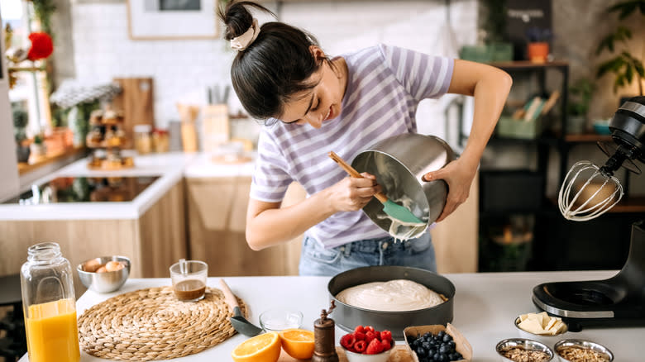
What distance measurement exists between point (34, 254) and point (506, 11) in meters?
3.20

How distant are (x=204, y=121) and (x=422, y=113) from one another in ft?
4.67

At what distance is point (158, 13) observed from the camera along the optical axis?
367 cm

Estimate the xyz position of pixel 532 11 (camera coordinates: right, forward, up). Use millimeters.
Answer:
(1301, 3557, 1050)

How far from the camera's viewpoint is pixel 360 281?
1.55 m

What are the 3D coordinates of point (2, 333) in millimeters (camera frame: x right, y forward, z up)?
(-1558, 2785, -742)

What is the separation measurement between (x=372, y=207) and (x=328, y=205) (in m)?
0.18

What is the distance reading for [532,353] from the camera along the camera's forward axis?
3.83ft

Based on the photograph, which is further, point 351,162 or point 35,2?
point 35,2

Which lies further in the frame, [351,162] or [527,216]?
[527,216]

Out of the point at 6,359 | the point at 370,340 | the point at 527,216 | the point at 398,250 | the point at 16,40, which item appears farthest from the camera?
the point at 527,216

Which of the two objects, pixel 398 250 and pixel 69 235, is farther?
pixel 69 235

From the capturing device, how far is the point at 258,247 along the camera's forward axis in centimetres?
163

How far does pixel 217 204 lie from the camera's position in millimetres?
3293

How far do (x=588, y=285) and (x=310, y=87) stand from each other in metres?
0.86

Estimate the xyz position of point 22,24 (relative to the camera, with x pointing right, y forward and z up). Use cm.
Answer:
(-179, 341, 93)

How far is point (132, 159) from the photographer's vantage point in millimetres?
3242

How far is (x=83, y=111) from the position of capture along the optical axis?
367 centimetres

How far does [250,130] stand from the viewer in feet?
12.7

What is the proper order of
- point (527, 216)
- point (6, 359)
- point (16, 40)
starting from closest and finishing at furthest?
point (6, 359)
point (16, 40)
point (527, 216)

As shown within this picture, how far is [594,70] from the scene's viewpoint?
379 cm

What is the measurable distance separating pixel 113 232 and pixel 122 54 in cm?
175

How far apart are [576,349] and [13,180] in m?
1.77
